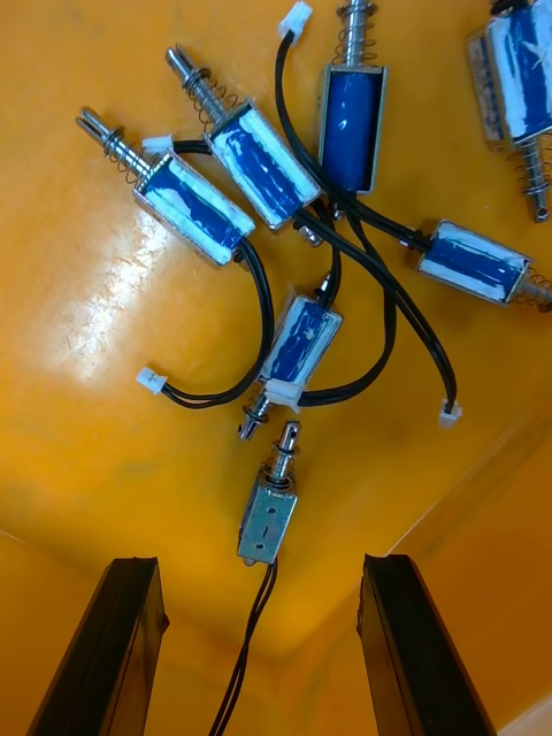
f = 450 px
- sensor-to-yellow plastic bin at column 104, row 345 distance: 14.6 centimeters
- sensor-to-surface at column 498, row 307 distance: 14.1 centimeters
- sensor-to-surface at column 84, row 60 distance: 12.0 centimeters
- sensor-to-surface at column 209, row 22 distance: 11.6 centimeters
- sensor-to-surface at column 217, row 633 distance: 18.6 centimeters
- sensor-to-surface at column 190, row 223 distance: 11.8 centimeters
